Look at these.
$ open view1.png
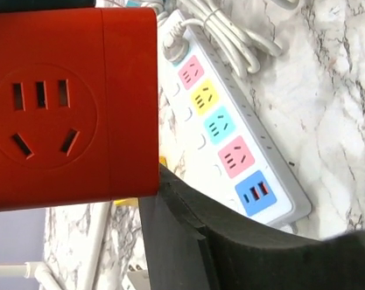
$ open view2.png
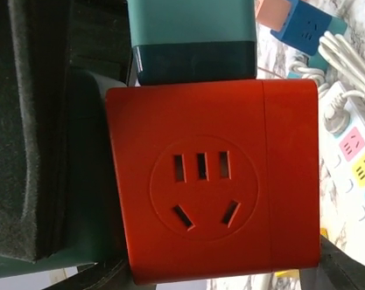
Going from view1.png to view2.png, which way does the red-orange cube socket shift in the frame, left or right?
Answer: right
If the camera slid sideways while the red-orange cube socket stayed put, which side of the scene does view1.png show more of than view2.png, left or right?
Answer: right
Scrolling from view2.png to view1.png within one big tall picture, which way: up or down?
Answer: down
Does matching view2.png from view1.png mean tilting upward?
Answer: yes
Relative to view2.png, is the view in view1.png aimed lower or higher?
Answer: lower
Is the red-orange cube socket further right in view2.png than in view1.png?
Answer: yes
